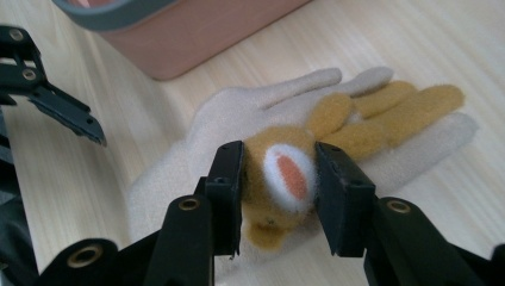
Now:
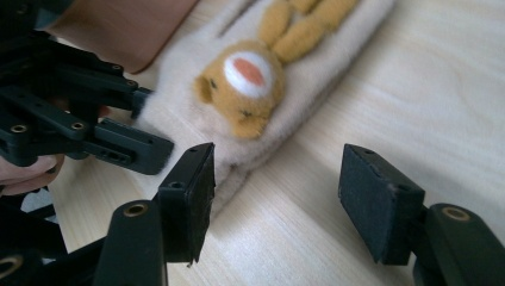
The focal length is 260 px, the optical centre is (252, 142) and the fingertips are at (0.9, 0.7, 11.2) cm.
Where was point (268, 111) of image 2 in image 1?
[297, 225]
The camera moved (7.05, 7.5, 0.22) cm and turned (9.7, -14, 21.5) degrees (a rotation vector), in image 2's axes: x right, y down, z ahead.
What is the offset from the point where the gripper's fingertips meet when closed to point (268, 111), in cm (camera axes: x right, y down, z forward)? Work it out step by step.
Same point in image 1: (297, 225)
Lens distortion: small
Without the rotation = (297, 225) rotated by (-9.7, 14, -21.5) degrees = (414, 247)
Shift in x = 414 - 268 = 146 px
Pixels from centre = 414 - 252 = 162 px
Depth = (focal length * move right - pixels from centre * move ahead) / shift = (260 * 7.05 - 162 * 0.22) / 146 = (1833 - 35.64) / 146 = 1797.36 / 146 = 12.3 cm
Right of the camera = (x - centre x) * depth / focal length = (268 - 252) * 12.3 / 260 = 0.8 cm
Down from the camera = (y - centre y) * depth / focal length = (111 - 142) * 12.3 / 260 = -1.5 cm
From the fingertips = (right, down, depth) - fingertips = (0.8, -1.5, 12.3) - (0.9, 0.7, 11.2) = (-0.1, -2.2, 1.1) cm
Between the fingers? no
